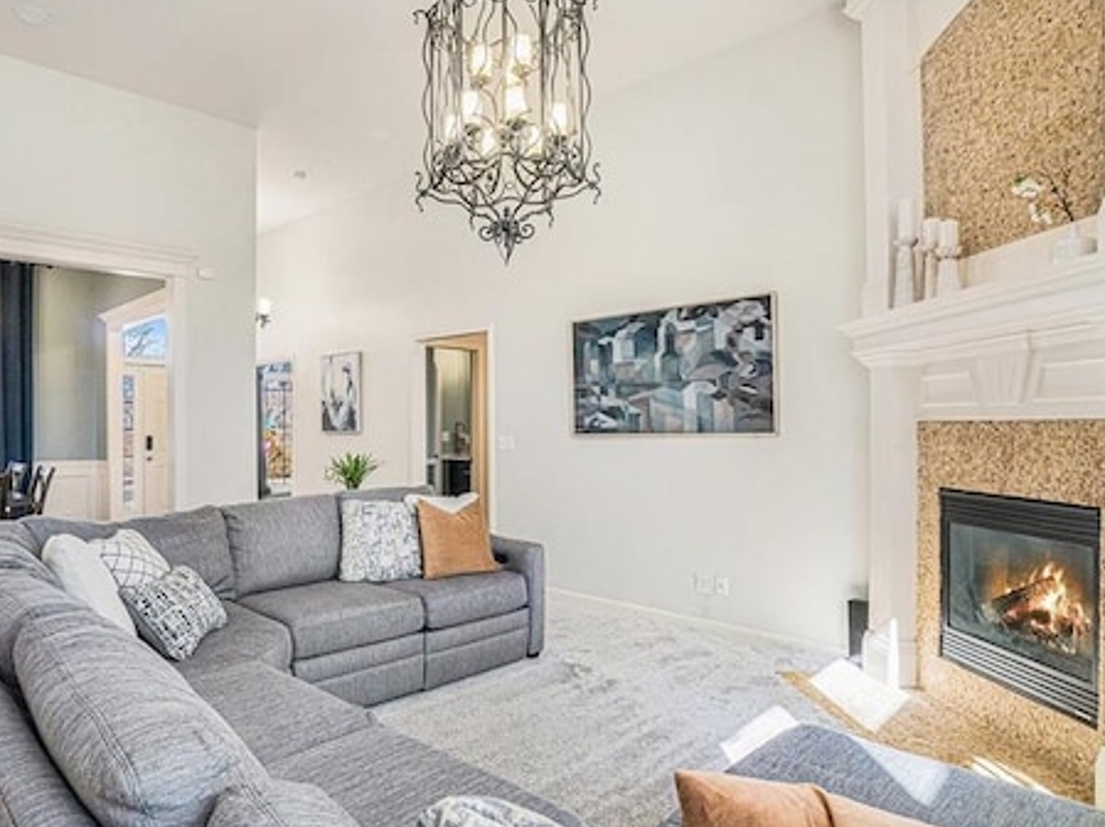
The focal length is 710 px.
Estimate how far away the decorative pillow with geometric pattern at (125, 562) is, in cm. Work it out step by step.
Edges: (115, 531), (150, 582)
True span ≈ 23.8 cm
Span in the image = √((150 − 115)² + (582 − 531)²) = 62 px
Distance = focal length × true span / span in the image = 710 × 23.8 / 62 = 272.5 cm
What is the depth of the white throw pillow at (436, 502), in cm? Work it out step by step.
Edges: (404, 502), (477, 500)
True span ≈ 39.6 cm
Span in the image = √((477 − 404)² + (502 − 500)²) = 73 px
Distance = focal length × true span / span in the image = 710 × 39.6 / 73 = 385.2 cm
